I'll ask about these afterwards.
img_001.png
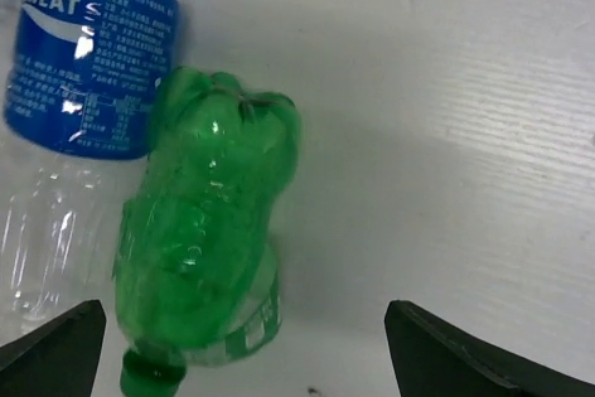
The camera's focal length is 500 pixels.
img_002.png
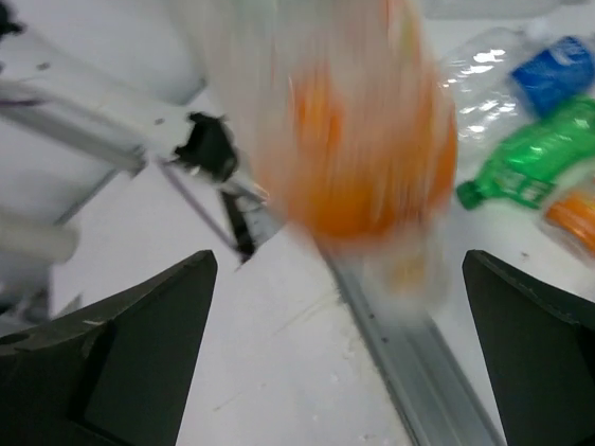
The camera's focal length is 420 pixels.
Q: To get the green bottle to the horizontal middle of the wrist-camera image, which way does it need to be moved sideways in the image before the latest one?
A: right
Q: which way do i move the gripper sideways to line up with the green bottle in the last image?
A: right
